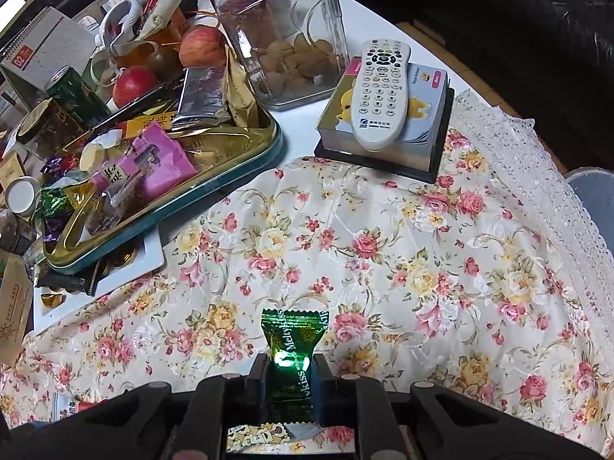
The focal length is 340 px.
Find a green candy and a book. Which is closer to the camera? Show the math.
Green candy: pixel (294, 334), depth ~ 13.6 cm
Book: pixel (428, 83), depth ~ 28.8 cm
Comparison: 13.6 < 28.8
Closer to the camera: green candy
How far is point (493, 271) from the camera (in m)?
0.25
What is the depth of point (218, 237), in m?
0.31
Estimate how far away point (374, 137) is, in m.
0.25
